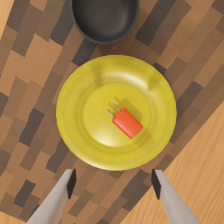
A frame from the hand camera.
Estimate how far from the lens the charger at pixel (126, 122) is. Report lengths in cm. ~18.7 cm
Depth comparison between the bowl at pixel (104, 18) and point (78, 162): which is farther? Point (78, 162)
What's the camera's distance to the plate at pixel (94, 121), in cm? ~21.5 cm
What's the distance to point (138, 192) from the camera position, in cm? ~25.1 cm
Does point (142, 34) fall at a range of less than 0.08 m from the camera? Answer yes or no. No
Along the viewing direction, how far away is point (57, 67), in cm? ~20.0 cm
